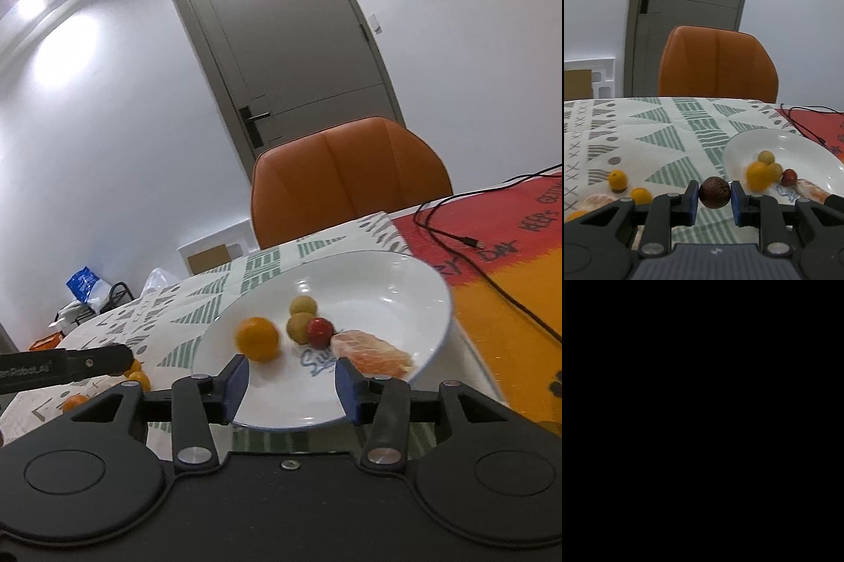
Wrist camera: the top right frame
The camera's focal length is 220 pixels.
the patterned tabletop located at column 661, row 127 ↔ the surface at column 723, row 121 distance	13 cm
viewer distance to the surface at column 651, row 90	167 cm
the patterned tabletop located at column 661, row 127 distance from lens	37 cm
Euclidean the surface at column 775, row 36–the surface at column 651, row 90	103 cm
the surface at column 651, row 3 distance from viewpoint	129 cm
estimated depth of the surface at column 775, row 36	119 cm
